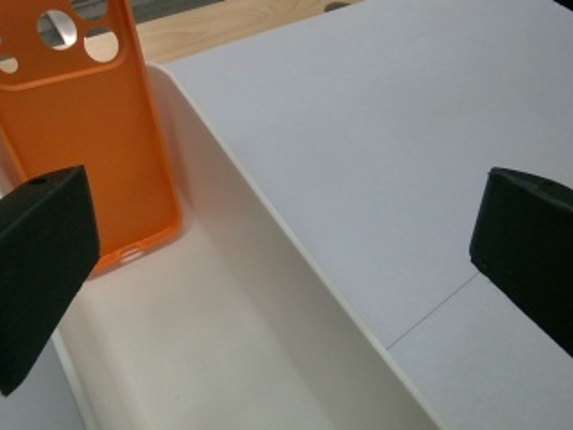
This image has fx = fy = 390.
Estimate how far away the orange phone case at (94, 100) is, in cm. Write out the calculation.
True span ≈ 7.5 cm
Endpoints: (4, 143), (145, 77)
Apparent span = sqrt((145 - 4)^2 + (143 - 77)^2) = 156 px
Distance from the camera = focal length * true span / apparent span = 390 * 7.5 / 156 = 18.8 cm
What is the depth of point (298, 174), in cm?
29.9
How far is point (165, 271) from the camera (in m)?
0.24
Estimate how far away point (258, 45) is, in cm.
38.2
